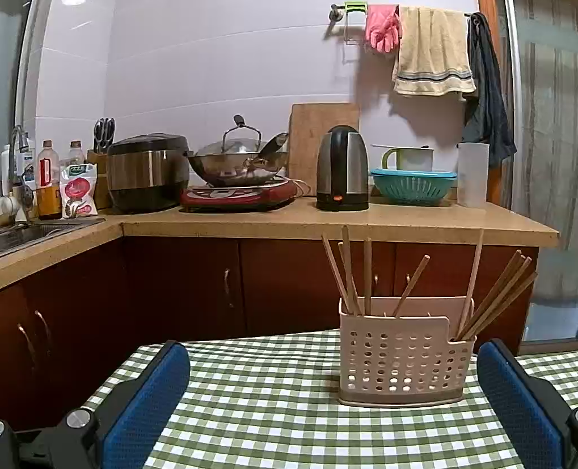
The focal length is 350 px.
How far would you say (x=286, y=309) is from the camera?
0.856m

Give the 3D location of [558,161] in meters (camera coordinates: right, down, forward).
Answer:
(1.313, -0.383, 1.318)

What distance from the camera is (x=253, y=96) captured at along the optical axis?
1.328 metres

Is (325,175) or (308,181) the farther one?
(308,181)

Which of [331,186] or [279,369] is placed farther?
[331,186]

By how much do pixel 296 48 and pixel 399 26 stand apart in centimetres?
41.4

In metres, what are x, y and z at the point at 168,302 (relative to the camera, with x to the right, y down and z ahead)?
(-0.341, 0.185, 0.929)

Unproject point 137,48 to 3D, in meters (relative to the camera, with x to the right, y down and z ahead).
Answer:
(-0.751, -0.885, 1.394)

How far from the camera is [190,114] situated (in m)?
1.397

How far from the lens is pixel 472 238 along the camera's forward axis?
70.8 cm

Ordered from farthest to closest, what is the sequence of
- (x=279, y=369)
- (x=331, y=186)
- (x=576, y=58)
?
(x=576, y=58) → (x=331, y=186) → (x=279, y=369)

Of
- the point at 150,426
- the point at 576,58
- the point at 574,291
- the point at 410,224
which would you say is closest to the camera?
the point at 150,426

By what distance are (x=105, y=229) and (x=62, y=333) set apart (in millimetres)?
294

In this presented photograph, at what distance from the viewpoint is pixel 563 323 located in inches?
56.71

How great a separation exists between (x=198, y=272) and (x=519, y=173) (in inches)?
51.65

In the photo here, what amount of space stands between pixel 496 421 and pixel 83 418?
1.612 feet

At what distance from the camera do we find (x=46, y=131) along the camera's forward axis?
1.150 meters

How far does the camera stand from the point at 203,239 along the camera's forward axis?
86.4 cm

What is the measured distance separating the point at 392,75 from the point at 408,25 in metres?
0.214

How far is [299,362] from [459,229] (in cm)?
45.3

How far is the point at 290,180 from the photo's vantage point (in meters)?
1.160

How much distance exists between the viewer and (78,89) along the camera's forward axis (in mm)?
1291

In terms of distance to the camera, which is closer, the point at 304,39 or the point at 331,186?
the point at 331,186
